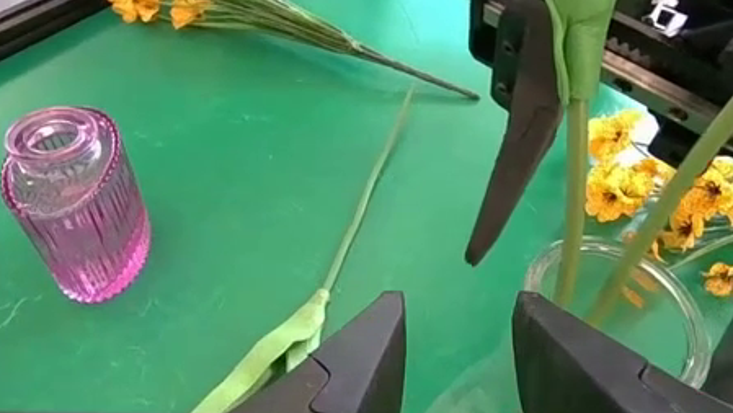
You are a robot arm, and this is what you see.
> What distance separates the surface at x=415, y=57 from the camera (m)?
0.443
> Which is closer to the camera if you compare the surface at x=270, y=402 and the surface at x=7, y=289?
surface at x=270, y=402
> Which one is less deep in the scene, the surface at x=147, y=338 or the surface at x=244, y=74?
surface at x=147, y=338
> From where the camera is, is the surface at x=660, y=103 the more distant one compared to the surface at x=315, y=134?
no
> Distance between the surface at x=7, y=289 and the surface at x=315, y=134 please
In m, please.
0.196
